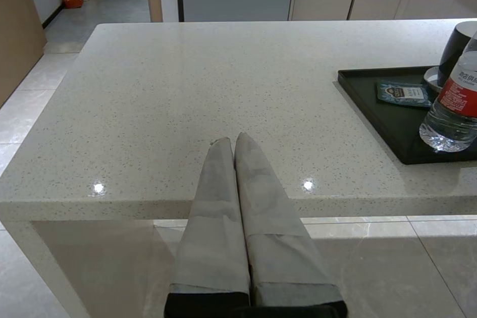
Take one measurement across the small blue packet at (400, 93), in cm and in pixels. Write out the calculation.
Actual size ≈ 8.0 cm
Opposite edges: (377, 91), (427, 96)
Size in the image = √((427 − 377)² + (96 − 91)²) = 50 px
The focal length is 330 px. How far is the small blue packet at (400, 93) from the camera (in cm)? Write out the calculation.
Distance from the camera = focal length × actual size / size in the image = 330 × 8.0 / 50 = 52.8 cm
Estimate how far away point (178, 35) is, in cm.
77.5
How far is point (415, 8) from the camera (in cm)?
179.9
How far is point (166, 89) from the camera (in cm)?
58.9
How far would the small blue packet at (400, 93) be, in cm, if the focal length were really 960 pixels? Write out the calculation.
Distance from the camera = focal length × actual size / size in the image = 960 × 8.0 / 50 = 153.6 cm
